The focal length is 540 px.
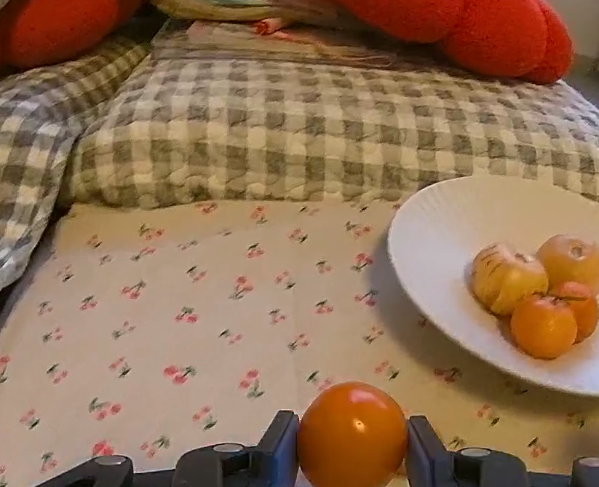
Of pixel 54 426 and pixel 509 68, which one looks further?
pixel 509 68

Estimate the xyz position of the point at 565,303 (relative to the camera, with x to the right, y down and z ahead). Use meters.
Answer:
(0.149, 0.032, 0.278)

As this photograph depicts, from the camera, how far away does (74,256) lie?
0.370 m

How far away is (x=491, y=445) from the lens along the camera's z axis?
0.850ft

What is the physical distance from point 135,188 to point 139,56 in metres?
0.304

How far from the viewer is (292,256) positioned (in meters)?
0.375

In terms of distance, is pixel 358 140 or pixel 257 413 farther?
pixel 358 140

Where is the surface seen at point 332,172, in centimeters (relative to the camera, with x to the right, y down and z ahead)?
(2.5, -5.6, 42.4)

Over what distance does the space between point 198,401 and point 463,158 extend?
0.940 ft

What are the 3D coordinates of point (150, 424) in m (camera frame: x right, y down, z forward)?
(-0.079, 0.092, 0.265)

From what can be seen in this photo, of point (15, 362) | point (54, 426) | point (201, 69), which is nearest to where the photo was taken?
point (54, 426)

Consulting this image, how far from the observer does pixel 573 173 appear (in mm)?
434

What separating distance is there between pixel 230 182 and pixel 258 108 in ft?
0.211

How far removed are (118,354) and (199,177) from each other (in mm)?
165

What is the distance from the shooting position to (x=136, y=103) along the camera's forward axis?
1.406ft

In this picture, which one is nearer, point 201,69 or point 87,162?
point 87,162

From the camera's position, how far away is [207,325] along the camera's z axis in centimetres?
32.4

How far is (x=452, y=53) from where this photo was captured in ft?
1.679

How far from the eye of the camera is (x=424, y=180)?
426 millimetres

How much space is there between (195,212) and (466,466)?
335 mm

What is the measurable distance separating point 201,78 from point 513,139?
0.911ft

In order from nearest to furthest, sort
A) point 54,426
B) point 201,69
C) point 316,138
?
point 54,426 → point 316,138 → point 201,69

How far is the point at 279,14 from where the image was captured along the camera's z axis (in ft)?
1.935
